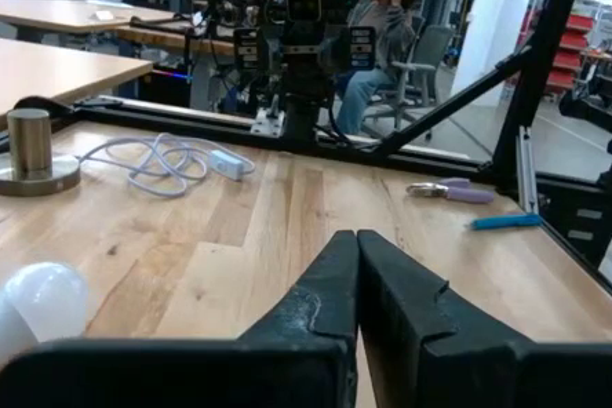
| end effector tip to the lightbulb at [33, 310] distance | 25 cm |
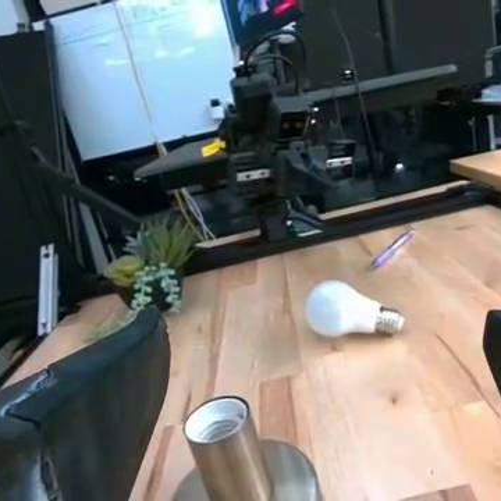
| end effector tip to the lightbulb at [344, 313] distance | 36 cm |
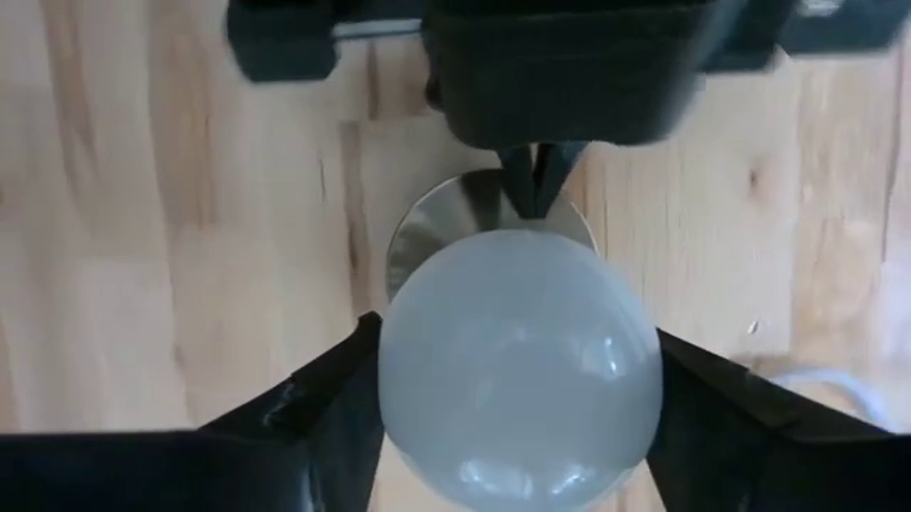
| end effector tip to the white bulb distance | 3 cm |
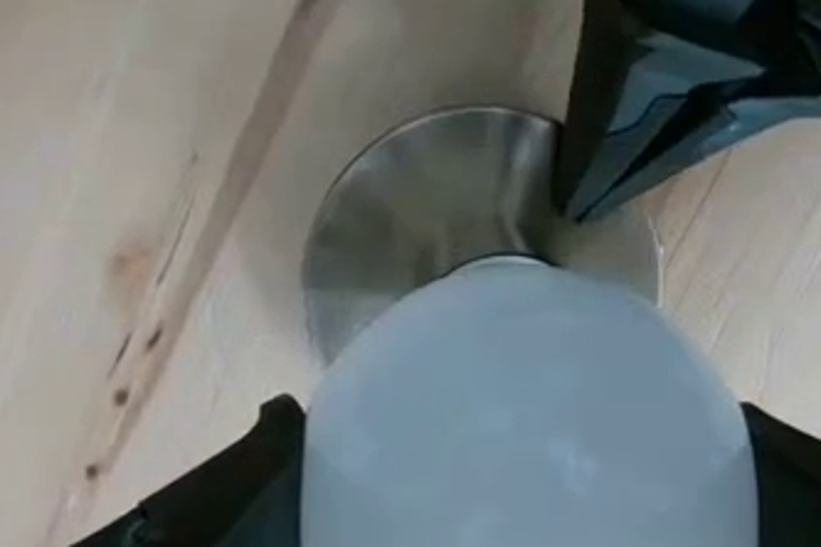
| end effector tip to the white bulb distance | 2 cm |
